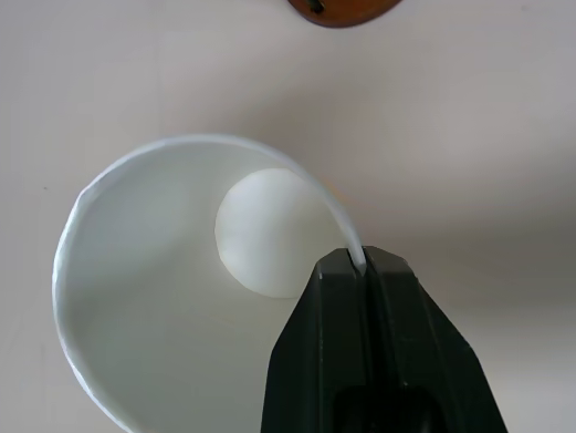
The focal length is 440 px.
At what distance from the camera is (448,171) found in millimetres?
245

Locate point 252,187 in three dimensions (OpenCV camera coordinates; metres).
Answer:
(-0.012, -0.010, 0.150)

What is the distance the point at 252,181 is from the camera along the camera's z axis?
0.488 ft

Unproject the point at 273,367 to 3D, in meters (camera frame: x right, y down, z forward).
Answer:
(-0.002, 0.023, 0.065)

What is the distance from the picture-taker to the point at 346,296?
7.1 centimetres

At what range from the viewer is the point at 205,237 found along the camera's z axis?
0.155m

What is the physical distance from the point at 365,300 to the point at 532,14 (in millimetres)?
229

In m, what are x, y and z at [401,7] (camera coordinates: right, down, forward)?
(0.069, -0.126, 0.261)

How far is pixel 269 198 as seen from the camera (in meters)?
0.149

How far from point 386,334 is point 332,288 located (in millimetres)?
13

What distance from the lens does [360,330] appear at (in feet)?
0.216

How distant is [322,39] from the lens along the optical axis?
0.283m

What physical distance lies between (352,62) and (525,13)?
0.099 meters

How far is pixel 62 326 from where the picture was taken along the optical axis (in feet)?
0.317

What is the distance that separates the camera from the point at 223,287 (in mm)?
156
